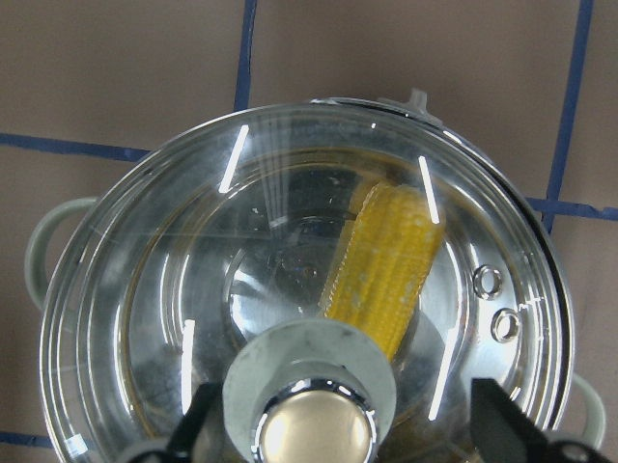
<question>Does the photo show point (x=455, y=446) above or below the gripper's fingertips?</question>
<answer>Below</answer>
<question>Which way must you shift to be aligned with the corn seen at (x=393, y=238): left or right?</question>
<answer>Right</answer>
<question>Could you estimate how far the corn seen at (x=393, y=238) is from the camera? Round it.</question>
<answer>About 25 centimetres</answer>
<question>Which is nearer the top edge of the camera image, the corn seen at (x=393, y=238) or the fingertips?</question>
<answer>The corn seen at (x=393, y=238)</answer>
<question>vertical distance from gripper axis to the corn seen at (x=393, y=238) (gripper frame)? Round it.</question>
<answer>5 centimetres up</answer>
